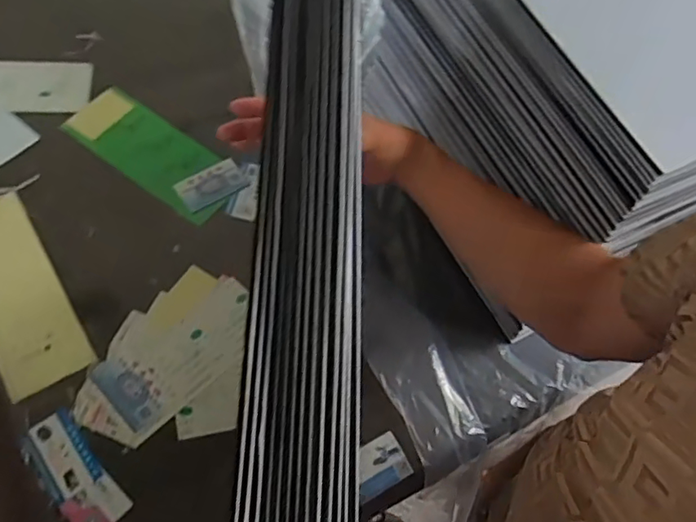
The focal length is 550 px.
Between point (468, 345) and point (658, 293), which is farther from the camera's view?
point (468, 345)

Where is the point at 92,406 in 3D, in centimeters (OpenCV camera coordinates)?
(-28.8, 16.5, 61.7)

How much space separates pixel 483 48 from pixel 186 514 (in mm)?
565

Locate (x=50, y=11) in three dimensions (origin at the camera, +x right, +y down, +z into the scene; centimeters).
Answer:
(-54.8, -45.9, 105.9)

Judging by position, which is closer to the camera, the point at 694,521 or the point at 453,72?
the point at 694,521

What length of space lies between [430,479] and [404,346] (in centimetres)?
16.0

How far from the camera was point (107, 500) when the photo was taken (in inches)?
22.68

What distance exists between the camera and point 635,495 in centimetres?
26.8

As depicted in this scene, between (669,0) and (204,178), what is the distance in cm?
87.3

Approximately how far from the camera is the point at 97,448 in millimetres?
598

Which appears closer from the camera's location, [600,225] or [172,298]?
[600,225]

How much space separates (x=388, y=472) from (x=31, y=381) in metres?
0.42

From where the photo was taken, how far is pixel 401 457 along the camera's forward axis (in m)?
0.62

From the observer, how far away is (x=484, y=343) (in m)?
0.69

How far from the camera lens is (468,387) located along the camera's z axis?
65.2cm

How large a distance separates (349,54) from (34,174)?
64.8 centimetres

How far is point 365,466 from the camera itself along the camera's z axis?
24.35 inches

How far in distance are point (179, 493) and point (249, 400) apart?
0.43m

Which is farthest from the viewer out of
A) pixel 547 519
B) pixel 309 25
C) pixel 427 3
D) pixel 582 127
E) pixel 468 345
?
pixel 468 345

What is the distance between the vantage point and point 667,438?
265 millimetres

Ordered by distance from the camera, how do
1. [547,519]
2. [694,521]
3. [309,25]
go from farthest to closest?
[547,519] > [309,25] > [694,521]

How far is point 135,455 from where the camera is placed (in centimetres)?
60.0

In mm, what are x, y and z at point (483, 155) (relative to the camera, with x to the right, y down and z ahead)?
(144, -111, 595)
